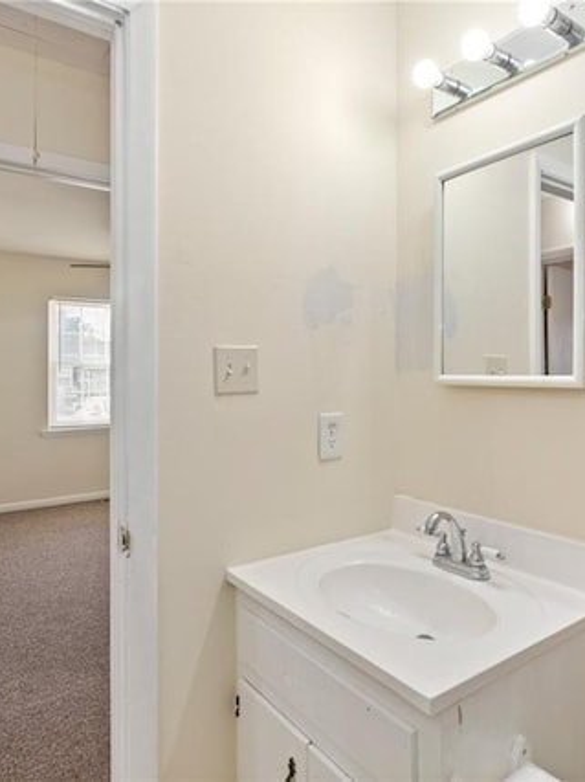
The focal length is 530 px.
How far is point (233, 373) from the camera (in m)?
1.250
